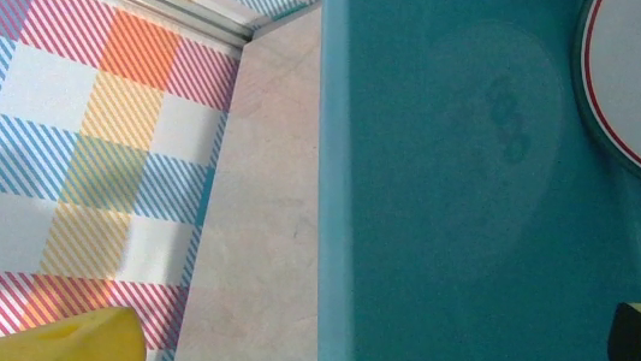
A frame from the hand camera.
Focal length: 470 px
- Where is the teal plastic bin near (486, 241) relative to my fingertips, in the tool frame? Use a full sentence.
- Measured from the fingertips in gripper coordinates, the teal plastic bin near (486, 241) lies 3.8 cm to the right, 2.5 cm down and 6.2 cm forward.
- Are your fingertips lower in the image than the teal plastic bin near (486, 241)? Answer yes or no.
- Yes.
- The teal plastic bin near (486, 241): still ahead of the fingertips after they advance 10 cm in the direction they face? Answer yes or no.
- no
